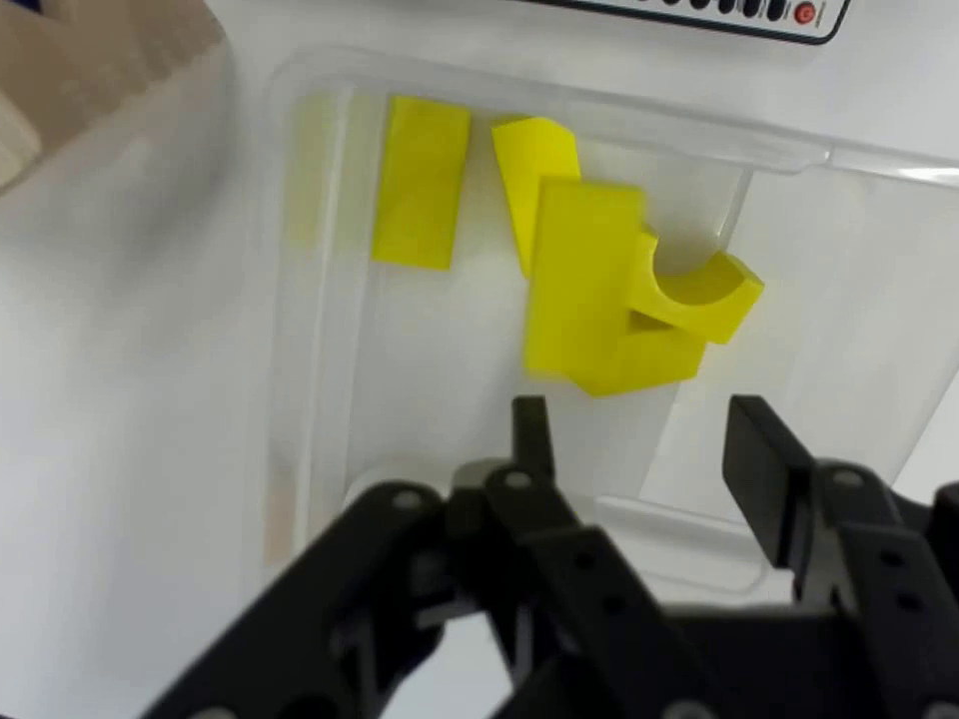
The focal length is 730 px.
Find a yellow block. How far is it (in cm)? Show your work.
Location: (429, 126)
Edge pixels: (408, 264), (432, 101)
Apparent size = sqrt((432 - 408)^2 + (264 - 101)^2) = 165 px
Actual size: about 5.9 cm
Distance from the camera = focal length * actual size / apparent size = 730 * 5.9 / 165 = 26.1 cm
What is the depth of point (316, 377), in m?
0.322
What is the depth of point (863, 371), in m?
0.333
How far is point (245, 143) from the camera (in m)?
0.268
